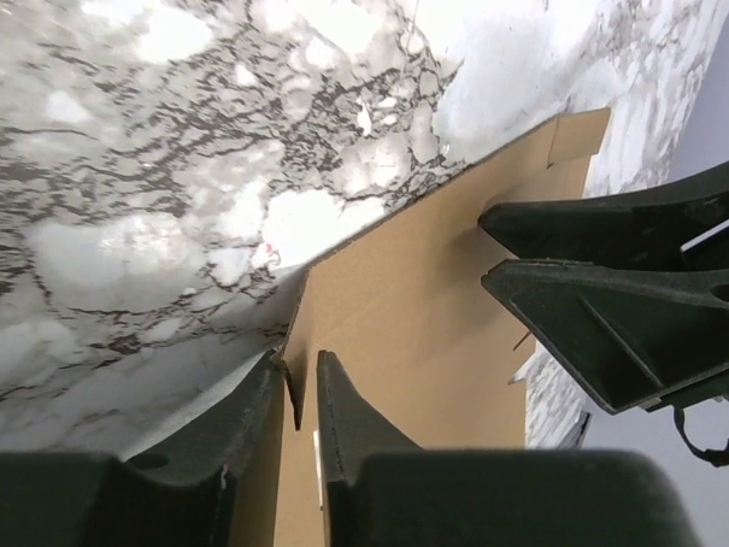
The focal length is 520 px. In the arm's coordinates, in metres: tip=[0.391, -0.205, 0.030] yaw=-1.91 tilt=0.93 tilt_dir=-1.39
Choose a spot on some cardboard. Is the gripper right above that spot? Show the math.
Cardboard: at (397, 310)
Going straight down, the gripper lands at: (265, 344)
Error right in the picture ≈ 0.072 m
Error up in the picture ≈ -0.018 m, ignoring height (the point only appears above the landing spot because of the viewpoint)
Picture right, in the arm's axes = (cos(yaw), sin(yaw)) = (cos(-1.91), sin(-1.91)) = (-0.333, -0.943)
Picture up, in the arm's axes = (-sin(yaw), cos(yaw)) = (0.943, -0.333)
Move = error right * picture right + error up * picture up = 0.072 * (-0.333, -0.943) + (-0.018) * (0.943, -0.333) = (-0.041, -0.062) m
Goal = tip + move = (0.391, -0.205) + (-0.041, -0.062) = (0.350, -0.267) m
Length of the move = sqrt((-0.041)^2 + (-0.062)^2) = 0.074 m
Lined up (within 0.02 m)? 0.074 >= 0.02, so no
